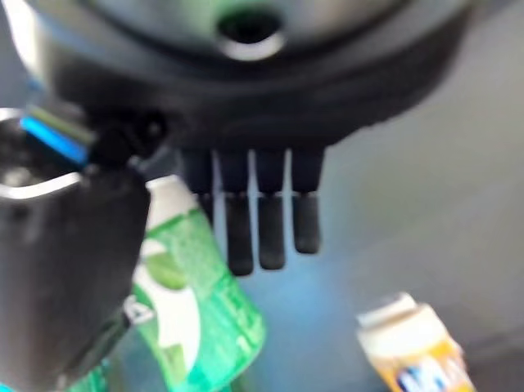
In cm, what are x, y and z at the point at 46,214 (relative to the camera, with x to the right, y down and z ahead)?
(-4.5, 0.2, 5.1)

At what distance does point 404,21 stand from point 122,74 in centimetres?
5.3

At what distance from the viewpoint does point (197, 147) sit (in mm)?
81

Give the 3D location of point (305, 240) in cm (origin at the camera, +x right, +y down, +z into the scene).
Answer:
(2.1, 1.7, 11.9)

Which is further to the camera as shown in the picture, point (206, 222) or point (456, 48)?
point (206, 222)

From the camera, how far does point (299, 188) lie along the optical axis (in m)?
0.12

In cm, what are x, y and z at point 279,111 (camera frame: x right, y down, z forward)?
(0.5, -2.3, 6.1)

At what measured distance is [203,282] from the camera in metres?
0.10

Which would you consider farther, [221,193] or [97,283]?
[221,193]

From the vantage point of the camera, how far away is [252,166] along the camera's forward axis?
0.428ft

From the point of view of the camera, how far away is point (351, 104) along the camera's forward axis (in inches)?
2.30

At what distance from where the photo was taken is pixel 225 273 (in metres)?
0.10

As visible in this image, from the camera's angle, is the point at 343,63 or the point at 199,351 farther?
the point at 199,351

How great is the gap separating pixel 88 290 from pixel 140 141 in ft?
0.14

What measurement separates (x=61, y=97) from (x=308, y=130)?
6.0cm

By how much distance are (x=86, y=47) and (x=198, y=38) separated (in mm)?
20

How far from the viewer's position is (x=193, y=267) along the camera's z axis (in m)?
0.10

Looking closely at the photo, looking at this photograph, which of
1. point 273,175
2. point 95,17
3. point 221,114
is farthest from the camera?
point 273,175

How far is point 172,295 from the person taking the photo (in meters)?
0.09

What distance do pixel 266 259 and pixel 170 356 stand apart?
58 mm

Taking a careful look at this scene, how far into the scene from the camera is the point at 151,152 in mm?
71

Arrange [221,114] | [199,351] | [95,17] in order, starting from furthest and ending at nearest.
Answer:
[199,351] → [221,114] → [95,17]
